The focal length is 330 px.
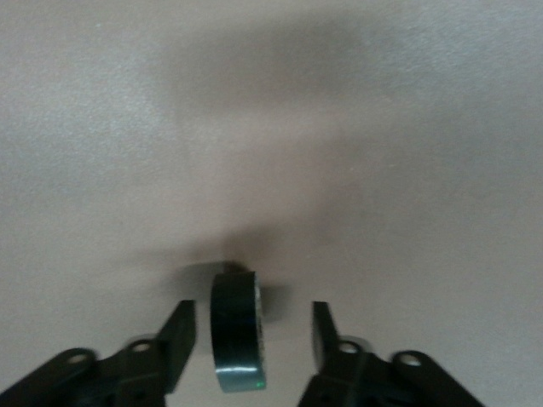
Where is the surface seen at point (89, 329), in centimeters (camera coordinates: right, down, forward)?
(-9.5, 6.5, 17.0)

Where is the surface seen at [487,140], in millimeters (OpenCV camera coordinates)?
(100, -29, 151)

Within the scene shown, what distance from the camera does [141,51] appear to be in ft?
0.429

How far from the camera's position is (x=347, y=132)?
5.75 inches

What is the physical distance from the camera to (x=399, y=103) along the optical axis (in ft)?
0.470

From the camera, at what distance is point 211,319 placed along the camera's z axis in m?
0.128

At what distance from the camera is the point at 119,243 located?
15.6cm

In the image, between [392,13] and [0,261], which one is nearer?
[392,13]

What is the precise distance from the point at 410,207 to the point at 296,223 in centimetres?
5.6

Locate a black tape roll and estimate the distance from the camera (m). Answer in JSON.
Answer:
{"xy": [235, 329], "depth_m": 0.128}

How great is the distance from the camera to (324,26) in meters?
0.132

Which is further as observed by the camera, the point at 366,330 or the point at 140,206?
the point at 366,330

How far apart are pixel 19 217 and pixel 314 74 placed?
0.478ft

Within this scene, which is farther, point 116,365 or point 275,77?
point 275,77

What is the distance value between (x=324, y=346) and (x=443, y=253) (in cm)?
8.8

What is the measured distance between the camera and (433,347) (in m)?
0.189

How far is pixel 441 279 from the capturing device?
174 mm

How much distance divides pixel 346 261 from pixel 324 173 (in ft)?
0.158
